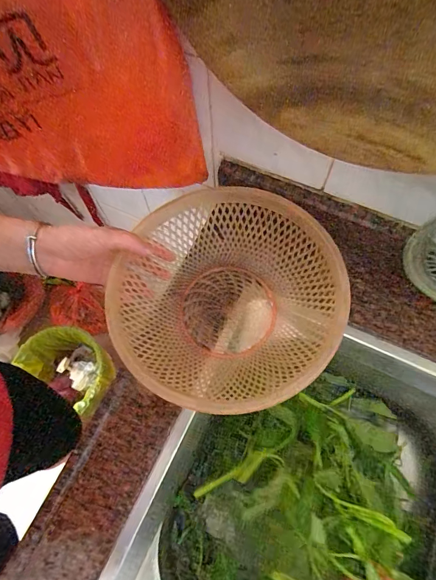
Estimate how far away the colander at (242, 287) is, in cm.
41.8
